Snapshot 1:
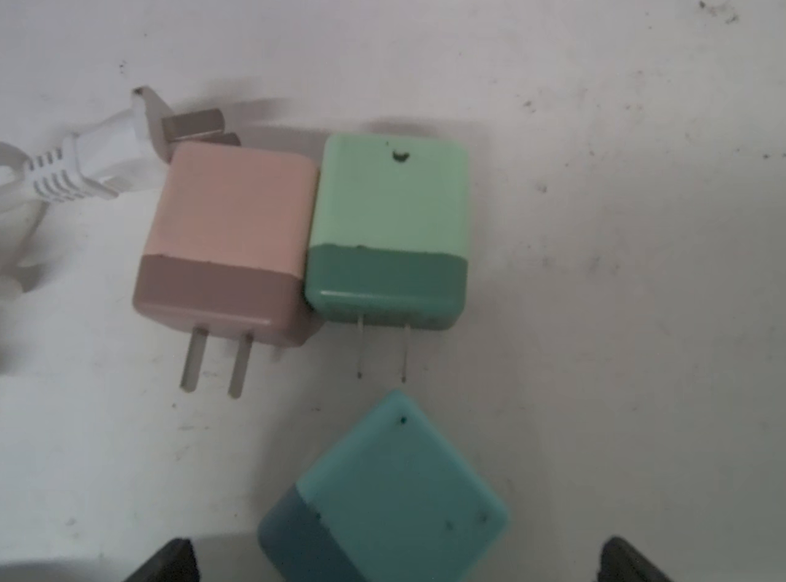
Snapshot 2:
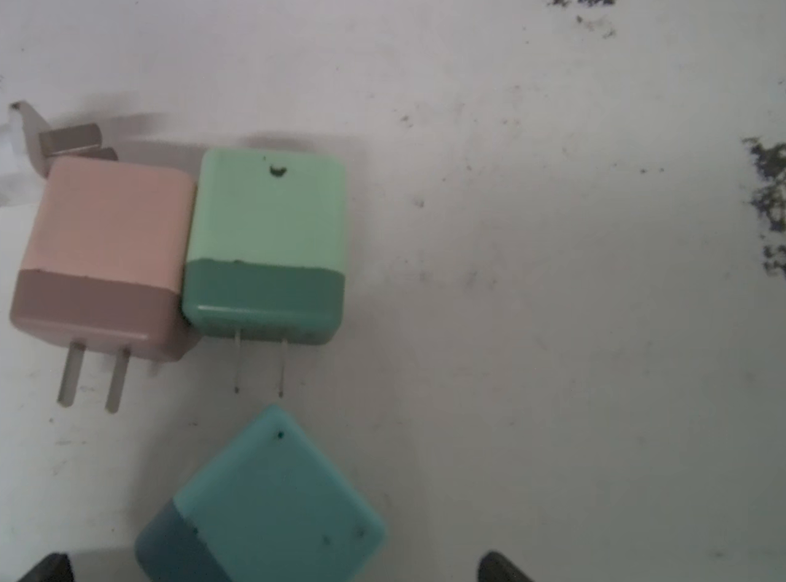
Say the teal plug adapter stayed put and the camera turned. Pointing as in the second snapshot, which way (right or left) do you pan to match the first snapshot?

Left

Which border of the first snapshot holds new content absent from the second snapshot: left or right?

Left

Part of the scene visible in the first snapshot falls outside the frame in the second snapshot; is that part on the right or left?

Left

